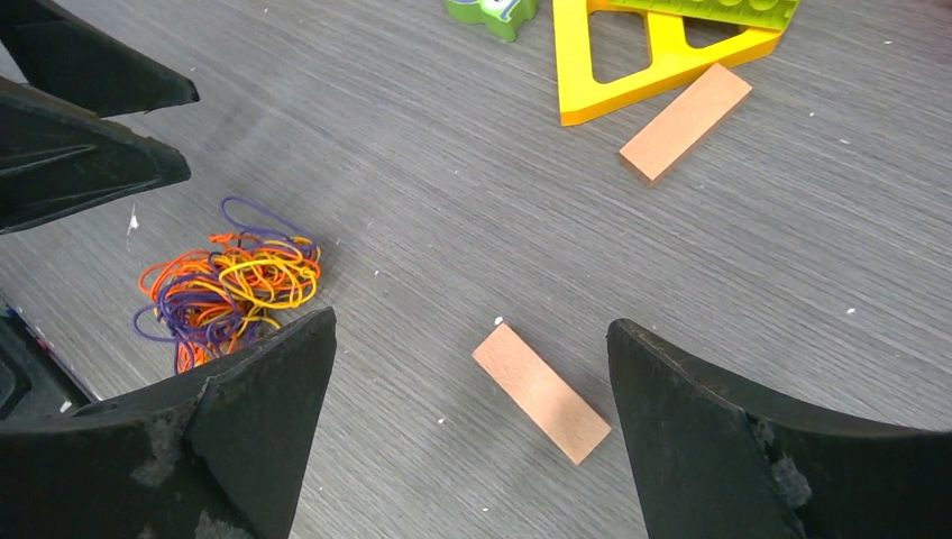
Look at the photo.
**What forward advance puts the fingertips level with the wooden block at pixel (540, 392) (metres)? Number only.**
0.025

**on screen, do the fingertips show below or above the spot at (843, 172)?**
below

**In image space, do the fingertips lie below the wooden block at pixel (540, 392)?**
no

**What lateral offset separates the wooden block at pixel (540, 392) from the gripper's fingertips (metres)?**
right: 0.034

